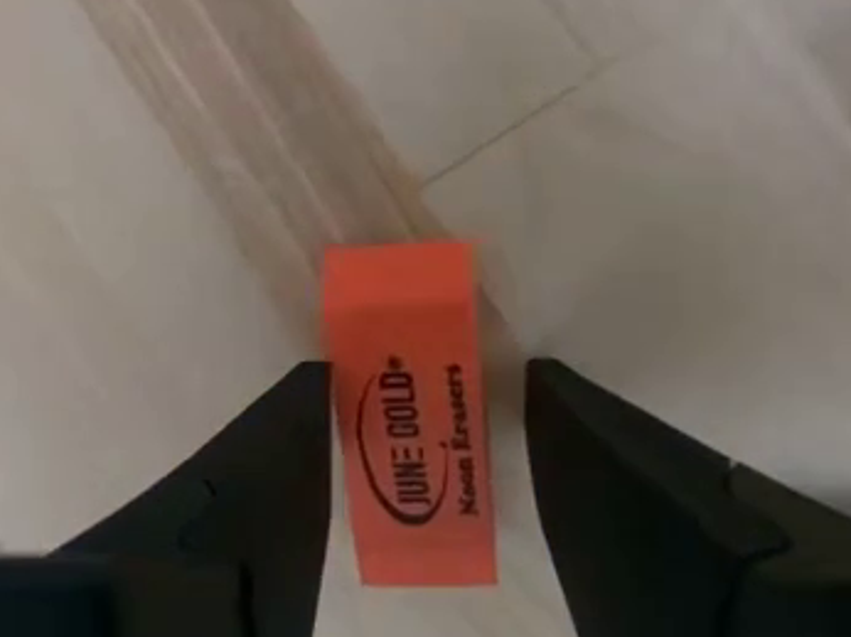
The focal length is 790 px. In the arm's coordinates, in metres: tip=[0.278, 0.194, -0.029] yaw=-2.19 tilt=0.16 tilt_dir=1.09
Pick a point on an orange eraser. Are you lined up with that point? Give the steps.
Orange eraser: at (404, 414)
Spot straight below the gripper: (424, 391)
Error right in the image ≈ -0.002 m
Error up in the image ≈ 0.006 m, after correcting for the viewing angle (in raw pixels, the point is below the landing spot)
Image right, in the arm's axes = (cos(yaw), sin(yaw)) = (cos(-2.19), sin(-2.19)) = (-0.580, -0.814)
Image up, in the arm's axes = (-sin(yaw), cos(yaw)) = (0.814, -0.580)
Move = error right × image right + error up × image up = -0.002 × (-0.580, -0.814) + 0.006 × (0.814, -0.580) = (0.006, -0.002) m
New position = tip + move = (0.278, 0.194) + (0.006, -0.002) = (0.284, 0.192) m
Length of the move = √(0.006² + (-0.002)²) = 0.006 m
Lined up (within 0.02 m)? 0.006 < 0.02, so yes
